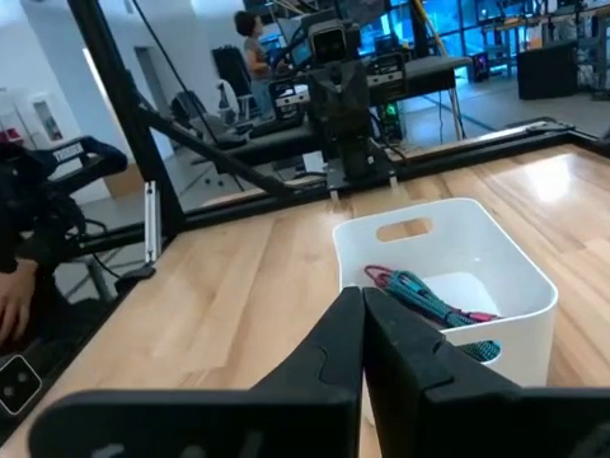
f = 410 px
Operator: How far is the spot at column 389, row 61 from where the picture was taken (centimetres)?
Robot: As far as I can tell, the spot at column 389, row 61 is 55.7 cm from the camera.
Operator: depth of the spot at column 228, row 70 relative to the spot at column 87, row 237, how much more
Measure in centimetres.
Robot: Subtracting the depth of the spot at column 87, row 237 from that of the spot at column 228, row 70 gives 366.8 cm.
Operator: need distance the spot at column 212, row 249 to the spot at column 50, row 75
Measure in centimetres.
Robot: The direct distance between the spot at column 212, row 249 and the spot at column 50, row 75 works out to 403.2 cm.
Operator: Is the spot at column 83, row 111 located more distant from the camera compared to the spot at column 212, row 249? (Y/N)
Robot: Y
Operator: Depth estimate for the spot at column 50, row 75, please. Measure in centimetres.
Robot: The distance from the camera to the spot at column 50, row 75 is 379.3 cm.
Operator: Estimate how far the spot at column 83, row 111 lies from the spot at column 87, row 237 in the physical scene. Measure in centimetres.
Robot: The real-world distance between the spot at column 87, row 237 and the spot at column 83, row 111 is approximately 381.7 cm.
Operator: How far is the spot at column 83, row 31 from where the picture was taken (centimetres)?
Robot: Seen from the camera, the spot at column 83, row 31 lies at a depth of 65.7 cm.
